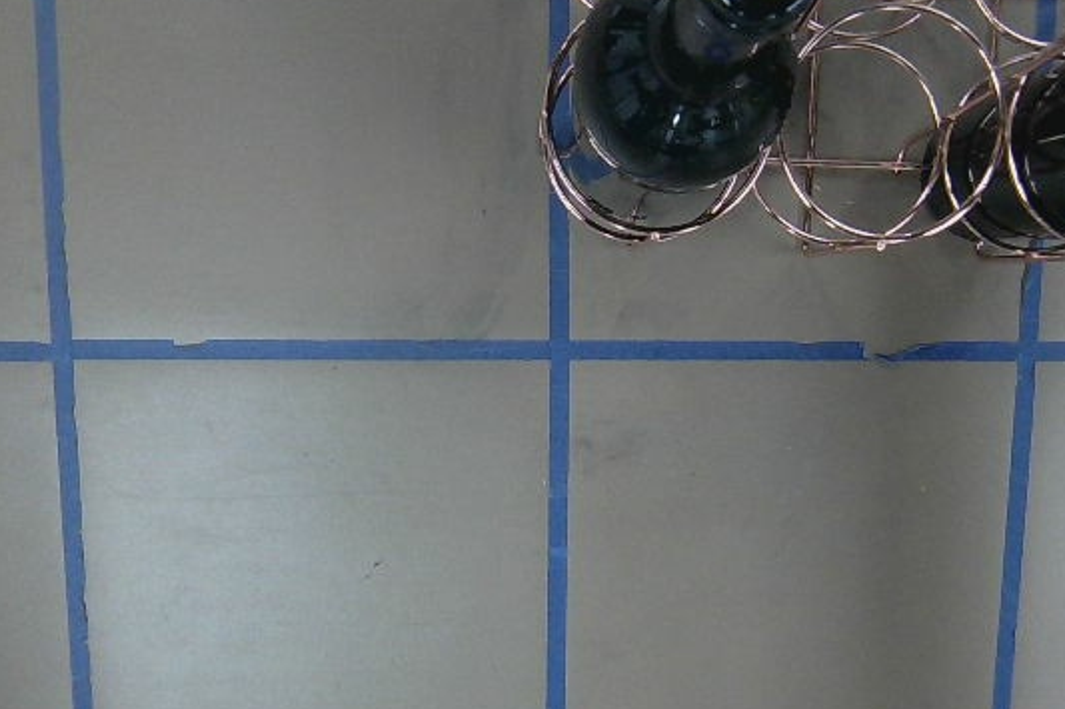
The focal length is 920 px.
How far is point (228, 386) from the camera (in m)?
0.459
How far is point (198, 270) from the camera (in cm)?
45.1
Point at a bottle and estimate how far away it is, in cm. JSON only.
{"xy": [684, 52], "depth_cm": 25.0}
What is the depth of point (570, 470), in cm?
47.0
